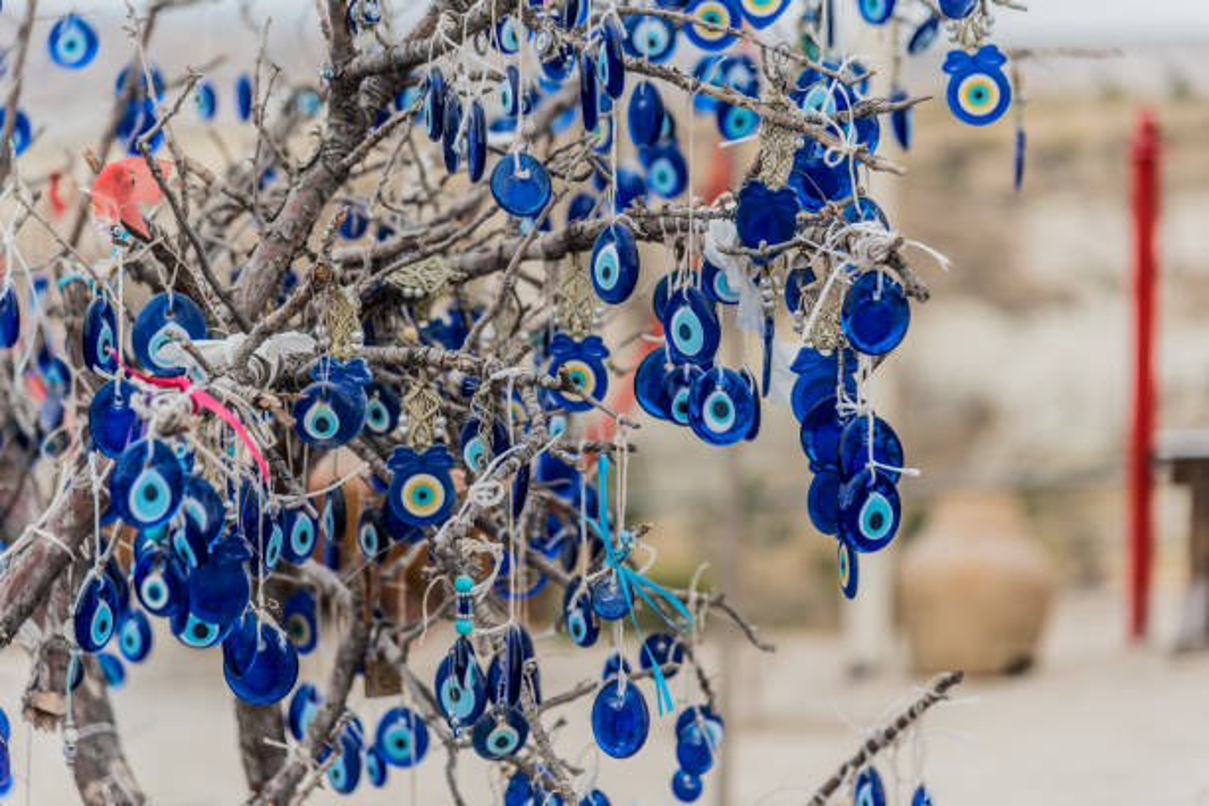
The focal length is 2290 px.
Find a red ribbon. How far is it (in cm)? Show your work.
Pixel: (204, 403)
Opposite edges: (111, 348), (267, 463)
Apparent span = sqrt((267 - 111)**2 + (463 - 348)**2) = 194 px
Real span ~ 10.3 cm
Depth = focal length * real span / apparent span = 2290 * 10.3 / 194 = 121.6 cm
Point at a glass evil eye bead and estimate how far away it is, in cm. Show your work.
Pixel: (147, 484)
Opposite edges: (141, 528), (153, 439)
Apparent span = sqrt((153 - 141)**2 + (528 - 439)**2) = 90 px
Real span ~ 4.6 cm
Depth = focal length * real span / apparent span = 2290 * 4.6 / 90 = 117.0 cm
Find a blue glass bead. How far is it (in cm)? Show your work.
Pixel: (259, 662)
Opposite edges: (243, 615), (273, 702)
Apparent span = sqrt((273 - 243)**2 + (702 - 615)**2) = 92 px
Real span ~ 5.4 cm
Depth = focal length * real span / apparent span = 2290 * 5.4 / 92 = 134.4 cm
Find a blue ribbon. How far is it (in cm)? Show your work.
Pixel: (637, 583)
Opposite edges: (597, 459), (674, 710)
Apparent span = sqrt((674 - 597)**2 + (710 - 459)**2) = 263 px
Real span ~ 16.2 cm
Depth = focal length * real span / apparent span = 2290 * 16.2 / 263 = 141.1 cm
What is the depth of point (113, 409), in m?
1.275
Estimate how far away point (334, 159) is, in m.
1.506
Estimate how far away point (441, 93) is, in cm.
139.4
